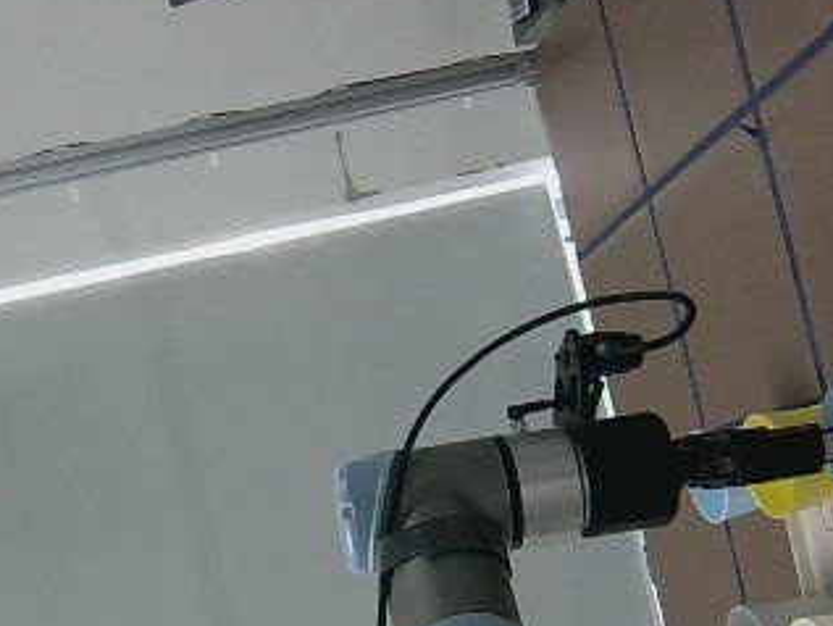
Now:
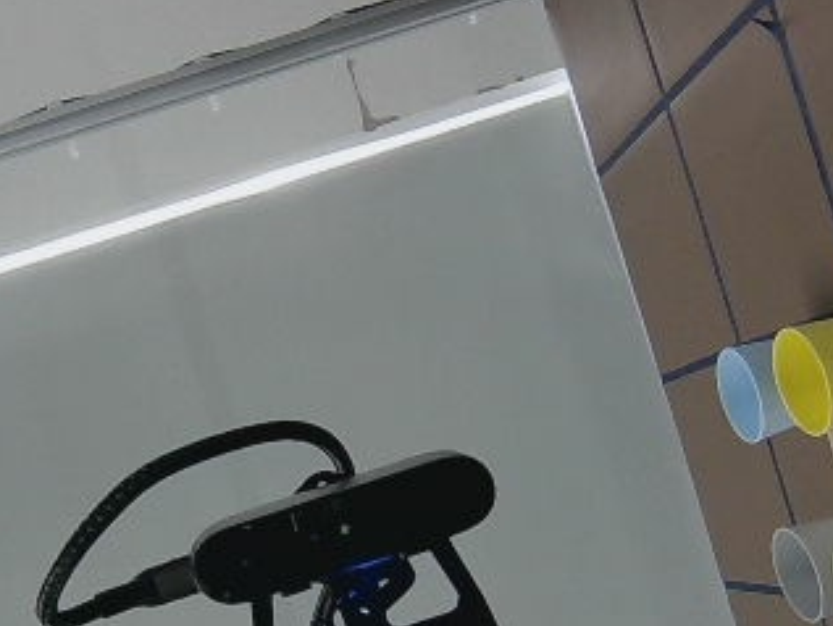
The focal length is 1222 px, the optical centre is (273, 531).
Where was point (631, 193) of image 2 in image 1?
[609, 278]
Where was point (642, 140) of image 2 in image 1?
[623, 230]
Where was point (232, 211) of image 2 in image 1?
[214, 267]
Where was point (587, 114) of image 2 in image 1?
[570, 201]
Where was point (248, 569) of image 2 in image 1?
moved
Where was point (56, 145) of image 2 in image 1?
[57, 187]
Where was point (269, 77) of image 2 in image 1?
[270, 140]
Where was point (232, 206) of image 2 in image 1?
[215, 262]
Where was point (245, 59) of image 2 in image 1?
[249, 120]
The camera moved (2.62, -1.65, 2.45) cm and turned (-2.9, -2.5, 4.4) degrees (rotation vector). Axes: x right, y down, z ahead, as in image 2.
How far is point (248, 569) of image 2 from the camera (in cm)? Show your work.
In image 1: it moved, so can't triangulate
Depth ≈ 35.0 cm
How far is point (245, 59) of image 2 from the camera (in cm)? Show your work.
In image 1: (249, 120)
Lens distortion: small
Corrected for the turn = (249, 120) rotated by (2.9, 2.5, -4.4) degrees = (268, 51)
Disparity in x = 268 − 245 = 23 px
Pixels from centre = 268 − 273 = -5 px
Depth = (focal length × move right − pixels from centre × move ahead) ÷ disparity = (1222 × 2.62 − (-5) × 2.45) ÷ 23 = (3201.64 − (-12.25)) ÷ 23 = 3213.89 ÷ 23 = 139.7 cm
